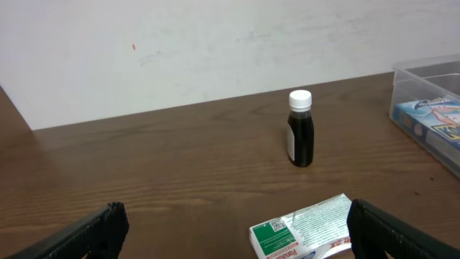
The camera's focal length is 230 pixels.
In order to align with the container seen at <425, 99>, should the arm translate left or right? Confirmed: right.
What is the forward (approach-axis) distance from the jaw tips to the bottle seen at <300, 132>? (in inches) 8.8in from the fingertips.
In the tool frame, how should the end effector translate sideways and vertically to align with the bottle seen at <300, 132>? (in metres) Move 0.098m right and 0.075m down.
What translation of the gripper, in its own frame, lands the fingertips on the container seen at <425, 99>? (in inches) Go 10.9in right, 1.3in down and 9.6in forward.
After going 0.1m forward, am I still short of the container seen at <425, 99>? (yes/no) Yes.
